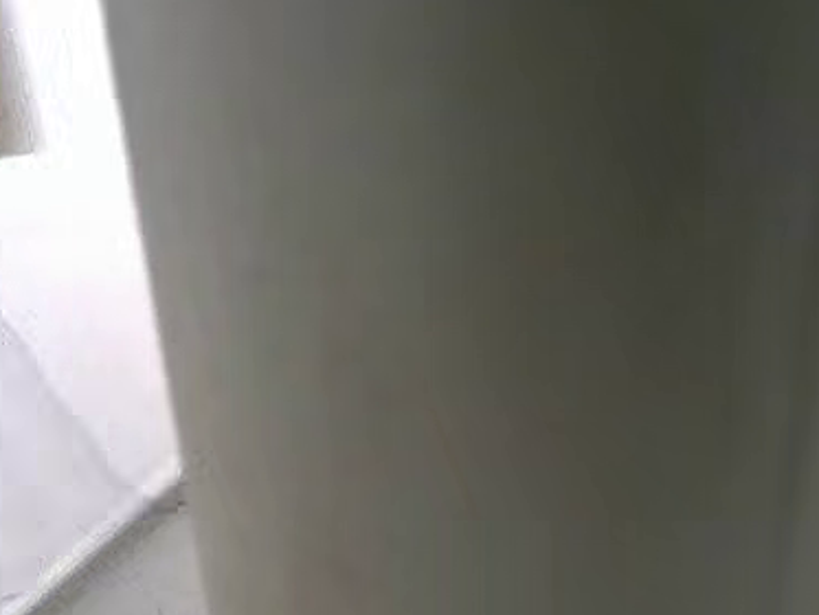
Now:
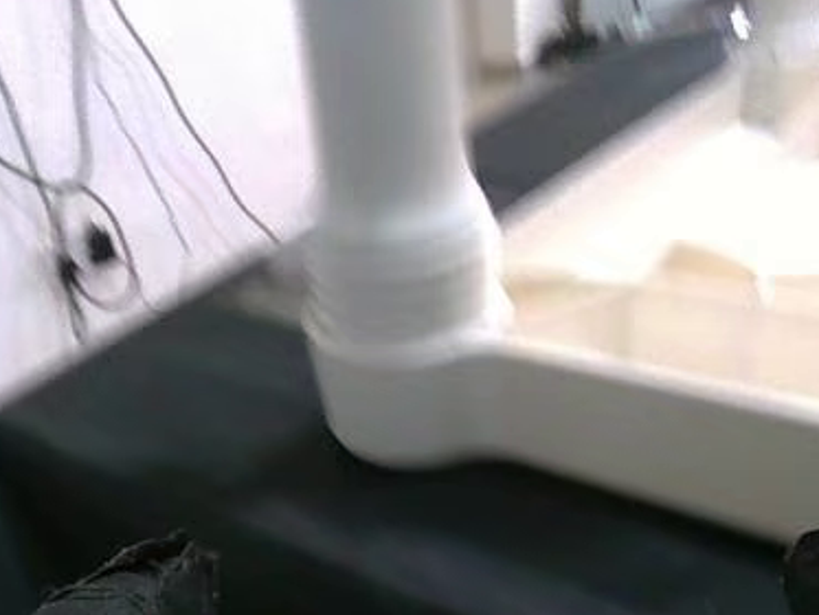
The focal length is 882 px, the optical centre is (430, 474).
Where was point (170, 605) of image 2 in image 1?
on the gripper
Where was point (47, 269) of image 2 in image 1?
out of view
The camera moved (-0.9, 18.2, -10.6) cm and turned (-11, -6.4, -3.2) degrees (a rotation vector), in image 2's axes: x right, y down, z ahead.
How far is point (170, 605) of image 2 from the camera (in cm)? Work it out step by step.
In image 1: it moves with the camera, so can't triangulate
Estimated depth ≈ 8.9 cm
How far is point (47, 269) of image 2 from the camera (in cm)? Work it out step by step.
In image 1: out of view, so can't triangulate
Estimated depth ≈ 134.0 cm
